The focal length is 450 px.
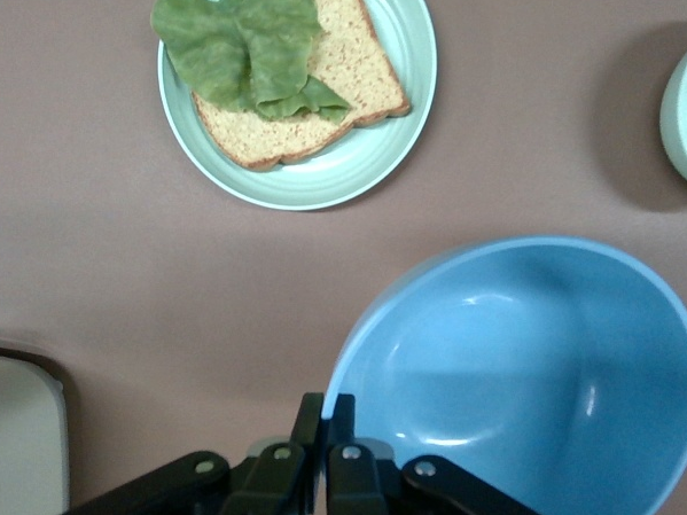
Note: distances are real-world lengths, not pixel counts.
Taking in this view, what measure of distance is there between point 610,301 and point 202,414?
333 millimetres

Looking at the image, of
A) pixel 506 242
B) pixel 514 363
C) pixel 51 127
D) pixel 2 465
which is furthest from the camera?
pixel 51 127

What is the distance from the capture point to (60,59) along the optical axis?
1.175 ft

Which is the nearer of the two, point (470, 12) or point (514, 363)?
point (514, 363)

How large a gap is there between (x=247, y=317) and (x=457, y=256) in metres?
0.265

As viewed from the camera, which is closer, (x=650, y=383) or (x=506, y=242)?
(x=506, y=242)

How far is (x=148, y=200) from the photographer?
36.4 cm

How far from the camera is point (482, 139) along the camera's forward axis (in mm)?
336

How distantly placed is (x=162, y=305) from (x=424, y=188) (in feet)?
0.771

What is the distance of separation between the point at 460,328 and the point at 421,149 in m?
0.193

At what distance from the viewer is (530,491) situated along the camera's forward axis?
179 millimetres

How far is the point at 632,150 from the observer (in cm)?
32.6

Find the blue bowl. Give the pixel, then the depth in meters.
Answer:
[536,377], 0.185 meters

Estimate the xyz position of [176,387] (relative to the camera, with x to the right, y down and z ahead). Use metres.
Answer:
(-0.143, 0.111, 0.379)

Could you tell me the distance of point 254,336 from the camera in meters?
0.368

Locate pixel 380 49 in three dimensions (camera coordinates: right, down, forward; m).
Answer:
(0.026, -0.145, 0.312)

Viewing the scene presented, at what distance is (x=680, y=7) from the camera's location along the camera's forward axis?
0.313m

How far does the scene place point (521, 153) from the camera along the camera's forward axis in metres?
0.334
